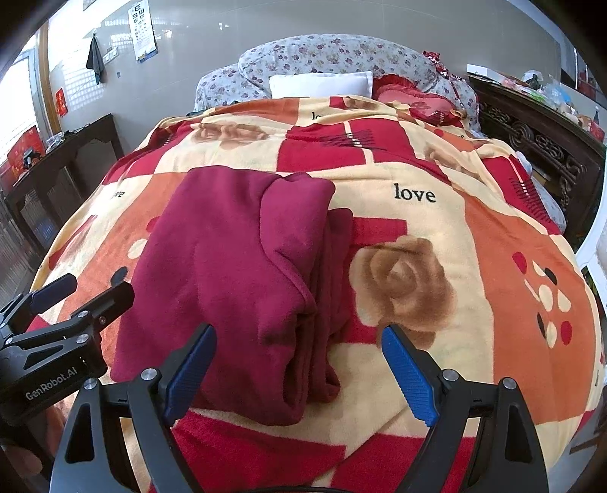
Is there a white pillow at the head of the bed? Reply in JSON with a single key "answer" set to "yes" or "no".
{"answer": "yes"}
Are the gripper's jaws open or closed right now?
The gripper is open.
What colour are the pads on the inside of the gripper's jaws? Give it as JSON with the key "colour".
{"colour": "blue"}
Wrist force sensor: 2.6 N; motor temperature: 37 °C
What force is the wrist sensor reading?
2.6 N
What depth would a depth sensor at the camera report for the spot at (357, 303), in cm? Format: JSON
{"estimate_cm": 19.4}
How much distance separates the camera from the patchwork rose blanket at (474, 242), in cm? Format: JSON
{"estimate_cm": 22.6}
